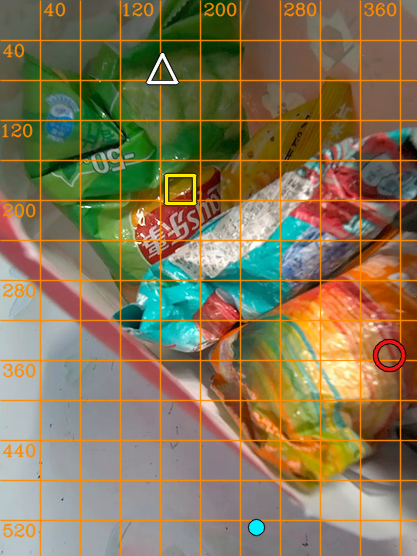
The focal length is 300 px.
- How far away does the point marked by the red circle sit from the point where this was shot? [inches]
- 2.8 inches
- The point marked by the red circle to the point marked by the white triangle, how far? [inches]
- 6.4 inches
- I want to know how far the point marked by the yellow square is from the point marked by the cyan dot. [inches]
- 8.6 inches
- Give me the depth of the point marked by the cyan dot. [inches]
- 7.0 inches
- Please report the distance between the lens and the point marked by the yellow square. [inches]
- 6.8 inches
